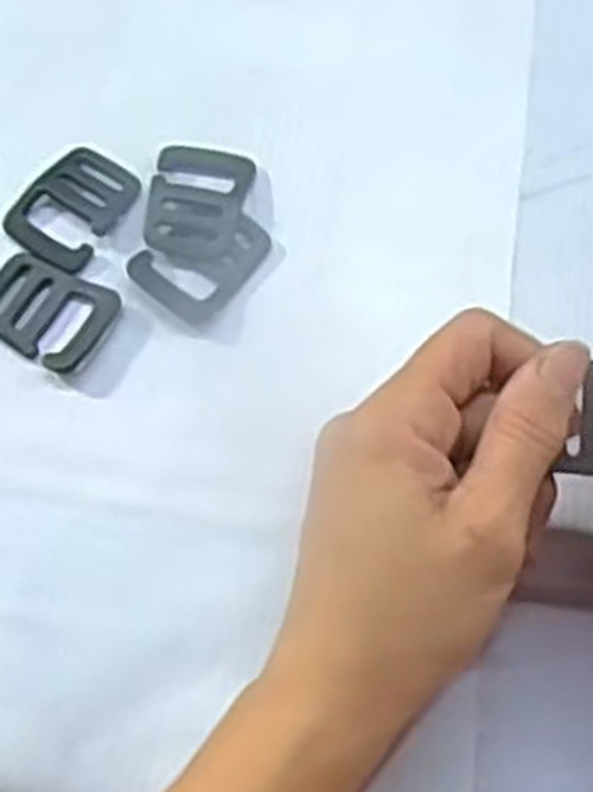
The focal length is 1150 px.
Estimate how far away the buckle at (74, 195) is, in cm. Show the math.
Edges: (109, 158), (32, 256)
Physical size ≈ 4.2 cm
Size in pixels = √((109 - 32)² + (256 - 158)²) = 125 px
Depth = focal length × physical size / size in pixels = 1150 × 4.2 / 125 = 38.6 cm
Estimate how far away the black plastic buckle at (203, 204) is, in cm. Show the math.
Edges: (149, 188), (252, 188)
Physical size ≈ 3.4 cm
Size in pixels = 252 - 149 = 103 px
Depth = focal length × physical size / size in pixels = 1150 × 3.4 / 103 = 38.0 cm
